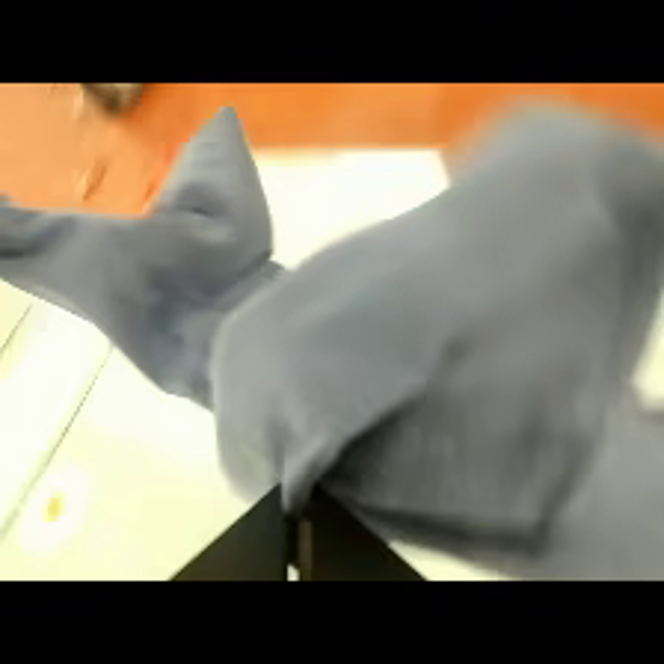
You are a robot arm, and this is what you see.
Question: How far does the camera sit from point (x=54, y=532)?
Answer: approx. 81.1 centimeters

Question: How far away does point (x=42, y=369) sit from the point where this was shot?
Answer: approx. 95.8 centimeters

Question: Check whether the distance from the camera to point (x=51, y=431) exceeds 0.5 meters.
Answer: yes

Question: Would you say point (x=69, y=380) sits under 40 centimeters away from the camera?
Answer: no

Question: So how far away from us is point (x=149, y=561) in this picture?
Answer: approx. 71.3 centimeters

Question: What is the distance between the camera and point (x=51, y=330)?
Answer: approx. 98.8 centimeters

